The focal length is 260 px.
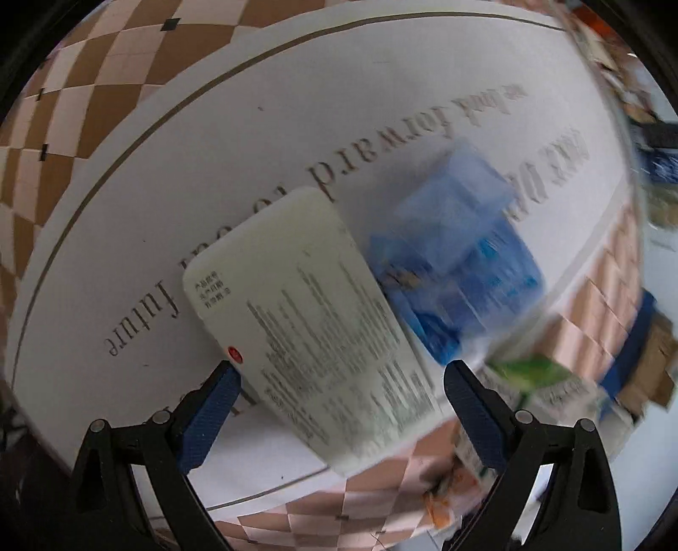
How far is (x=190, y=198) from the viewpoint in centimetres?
9.0

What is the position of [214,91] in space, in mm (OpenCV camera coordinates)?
(-54, -86, 80)

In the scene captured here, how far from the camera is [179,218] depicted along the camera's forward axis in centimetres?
9.1

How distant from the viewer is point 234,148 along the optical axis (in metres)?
0.089

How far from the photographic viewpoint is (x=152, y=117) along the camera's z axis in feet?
0.248

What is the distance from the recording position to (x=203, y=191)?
0.298 ft

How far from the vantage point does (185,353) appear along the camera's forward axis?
10.5 cm

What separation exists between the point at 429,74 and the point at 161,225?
5.77 inches

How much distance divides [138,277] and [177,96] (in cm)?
8.5

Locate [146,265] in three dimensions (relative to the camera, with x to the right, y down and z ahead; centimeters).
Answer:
(-8.5, -1.0, 9.2)

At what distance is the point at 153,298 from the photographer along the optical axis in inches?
3.78

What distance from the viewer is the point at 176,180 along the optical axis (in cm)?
8.7

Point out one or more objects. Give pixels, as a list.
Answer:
- blue carton (462, 259)
- brown-and-pink checked tablecloth (106, 55)
- green-and-white box (546, 382)
- white box (314, 322)
- white mat (148, 191)

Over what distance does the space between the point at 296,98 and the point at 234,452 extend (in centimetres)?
18.1
